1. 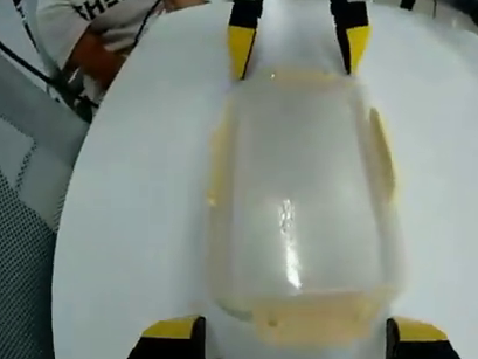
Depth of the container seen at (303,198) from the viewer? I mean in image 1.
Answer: From the lens, the container seen at (303,198) is about 14.9 cm away.
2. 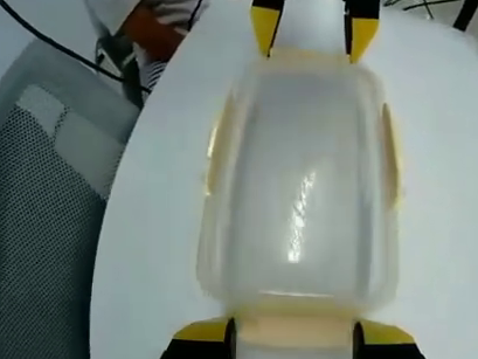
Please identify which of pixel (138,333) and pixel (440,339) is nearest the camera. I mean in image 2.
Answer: Between pixel (440,339) and pixel (138,333), the nearer to the camera turns out to be pixel (440,339).
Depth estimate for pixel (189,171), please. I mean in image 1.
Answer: The distance from the camera to pixel (189,171) is 17.3 cm.
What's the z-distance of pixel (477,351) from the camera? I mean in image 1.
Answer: The estimated depth of pixel (477,351) from the camera is 7.3 cm.
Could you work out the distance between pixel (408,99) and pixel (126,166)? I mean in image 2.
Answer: A string stretched from pixel (408,99) to pixel (126,166) would measure 30.5 cm.
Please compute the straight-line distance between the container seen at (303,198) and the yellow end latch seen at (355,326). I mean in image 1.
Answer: The distance separating the container seen at (303,198) and the yellow end latch seen at (355,326) is roughly 8.3 cm.
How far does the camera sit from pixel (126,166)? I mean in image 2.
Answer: The camera depth at pixel (126,166) is 24.7 cm.
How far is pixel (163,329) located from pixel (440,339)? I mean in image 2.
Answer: Measured point to point, pixel (163,329) and pixel (440,339) are 23.2 cm apart.
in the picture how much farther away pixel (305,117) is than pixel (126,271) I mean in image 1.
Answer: The depth offset of pixel (305,117) relative to pixel (126,271) is 3.8 cm.
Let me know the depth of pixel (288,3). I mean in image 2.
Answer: The estimated depth of pixel (288,3) from the camera is 32.7 cm.
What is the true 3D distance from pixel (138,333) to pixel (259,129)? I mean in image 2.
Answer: In the real scene, pixel (138,333) and pixel (259,129) are separated by 21.0 cm, point to point.
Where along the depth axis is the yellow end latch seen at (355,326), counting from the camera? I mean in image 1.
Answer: The yellow end latch seen at (355,326) lies at roughly 10.6 cm from the camera.
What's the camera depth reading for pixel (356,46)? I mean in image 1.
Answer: The estimated depth of pixel (356,46) from the camera is 16.8 cm.
